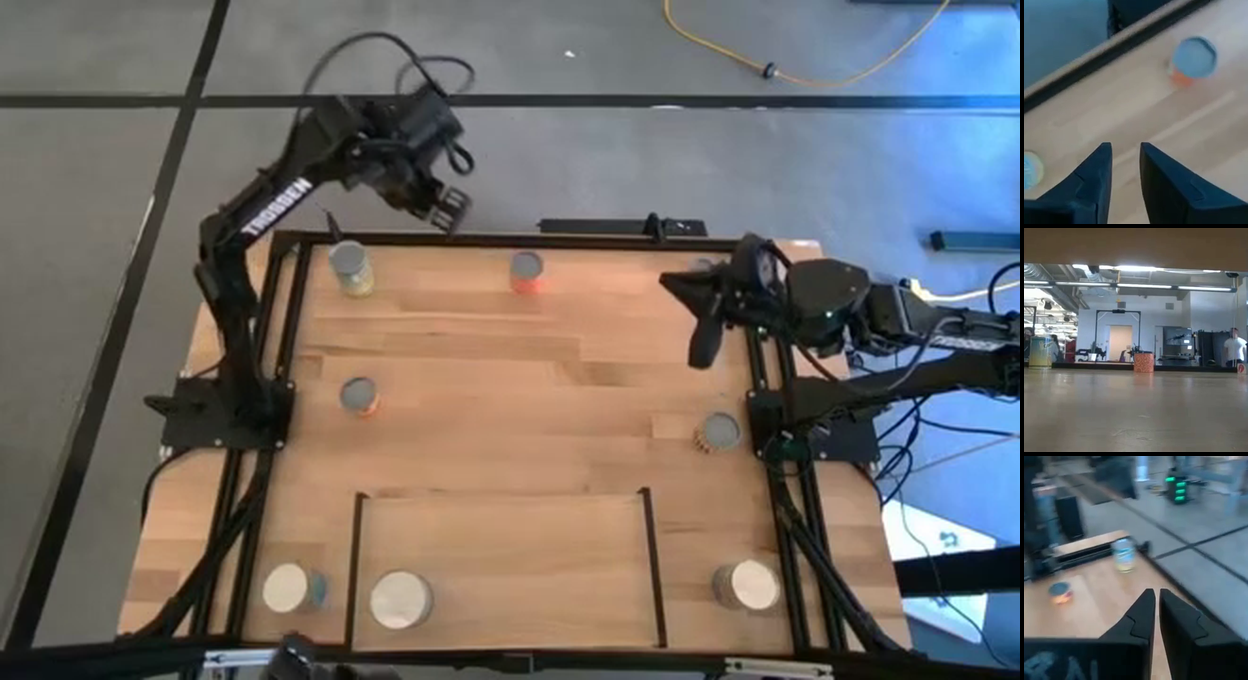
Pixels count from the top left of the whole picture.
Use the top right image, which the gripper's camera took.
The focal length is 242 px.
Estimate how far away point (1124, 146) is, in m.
0.410
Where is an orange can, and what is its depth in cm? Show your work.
Location: (1192, 59)
Opposite edges: (1182, 42), (1200, 78)
Size in the image = √((1200 - 1182)² + (78 - 42)²) = 40 px
Actual size ≈ 6.0 cm
Distance = focal length × actual size / size in the image = 242 × 6.0 / 40 = 36.3 cm
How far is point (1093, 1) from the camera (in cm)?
133.6
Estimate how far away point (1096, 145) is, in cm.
41.4
